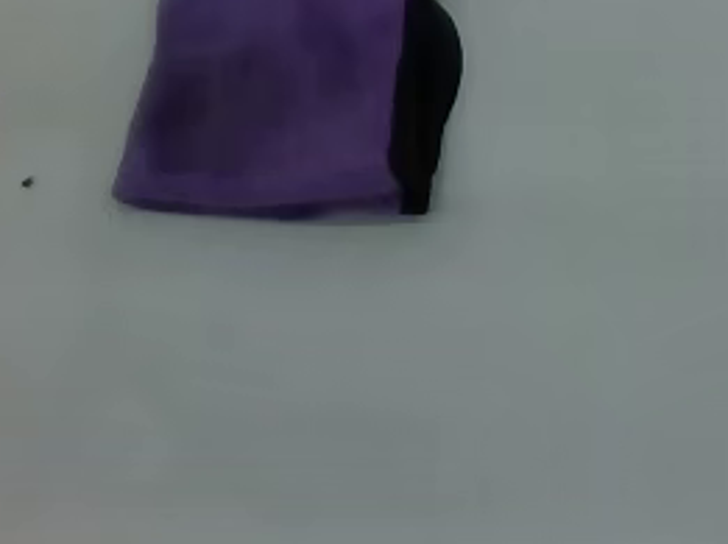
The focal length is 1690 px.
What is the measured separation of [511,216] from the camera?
0.56 m

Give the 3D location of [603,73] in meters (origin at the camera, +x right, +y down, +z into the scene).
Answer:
(0.083, -0.069, 0.585)

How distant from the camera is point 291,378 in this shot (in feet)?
1.78

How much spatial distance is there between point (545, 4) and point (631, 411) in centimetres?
16.1

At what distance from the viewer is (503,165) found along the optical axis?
572mm

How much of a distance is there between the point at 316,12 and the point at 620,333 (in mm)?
169

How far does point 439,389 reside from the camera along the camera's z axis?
0.54 m

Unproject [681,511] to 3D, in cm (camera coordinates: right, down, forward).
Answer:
(9.5, 7.2, 50.5)

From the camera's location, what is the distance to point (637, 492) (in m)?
0.51

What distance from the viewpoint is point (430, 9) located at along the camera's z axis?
60.8 cm

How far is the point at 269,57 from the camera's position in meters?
0.60

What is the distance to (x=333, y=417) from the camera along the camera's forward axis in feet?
1.75

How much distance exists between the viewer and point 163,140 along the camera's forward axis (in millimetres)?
596

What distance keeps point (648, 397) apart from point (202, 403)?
141 mm

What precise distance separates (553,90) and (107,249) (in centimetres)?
16.2

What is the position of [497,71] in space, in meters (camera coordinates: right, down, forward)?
(0.047, -0.071, 0.591)

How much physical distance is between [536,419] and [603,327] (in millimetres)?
39

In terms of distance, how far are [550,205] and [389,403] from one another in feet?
0.29
